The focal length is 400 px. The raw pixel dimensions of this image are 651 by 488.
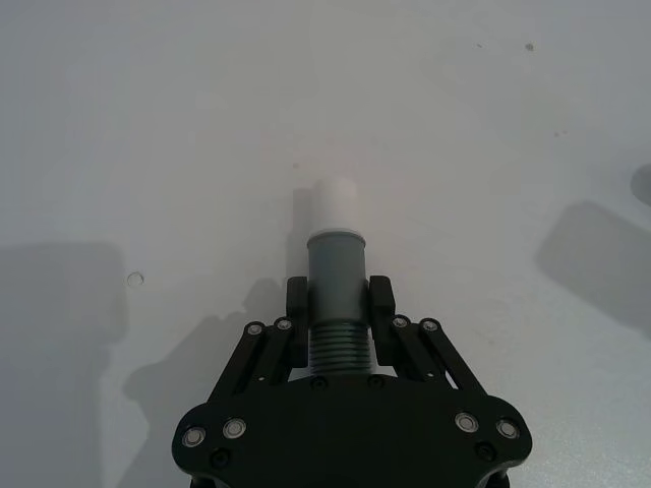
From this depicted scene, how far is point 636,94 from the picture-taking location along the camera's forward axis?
0.795 ft

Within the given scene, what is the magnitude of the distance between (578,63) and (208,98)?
0.732 feet

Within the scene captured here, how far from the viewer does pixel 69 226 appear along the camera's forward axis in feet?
0.606

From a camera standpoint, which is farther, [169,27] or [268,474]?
[169,27]

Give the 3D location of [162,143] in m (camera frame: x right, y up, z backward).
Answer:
(-0.083, 0.047, -0.200)

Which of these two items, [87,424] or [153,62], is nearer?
[87,424]

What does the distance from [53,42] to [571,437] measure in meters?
0.325

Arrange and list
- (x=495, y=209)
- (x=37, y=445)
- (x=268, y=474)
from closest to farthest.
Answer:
1. (x=268, y=474)
2. (x=37, y=445)
3. (x=495, y=209)

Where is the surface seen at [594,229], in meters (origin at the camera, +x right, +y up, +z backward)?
(0.139, 0.004, -0.207)

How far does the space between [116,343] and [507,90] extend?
241mm

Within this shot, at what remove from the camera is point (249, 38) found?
22.4cm

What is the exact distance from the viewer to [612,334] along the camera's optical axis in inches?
7.40

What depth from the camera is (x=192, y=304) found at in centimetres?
17.8

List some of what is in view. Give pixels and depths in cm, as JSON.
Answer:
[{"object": "table", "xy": [154, 122], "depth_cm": 20.4}]

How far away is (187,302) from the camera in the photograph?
0.178 m

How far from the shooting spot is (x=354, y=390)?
10.9cm

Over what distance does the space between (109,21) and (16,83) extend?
0.060 meters

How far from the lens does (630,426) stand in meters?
0.174
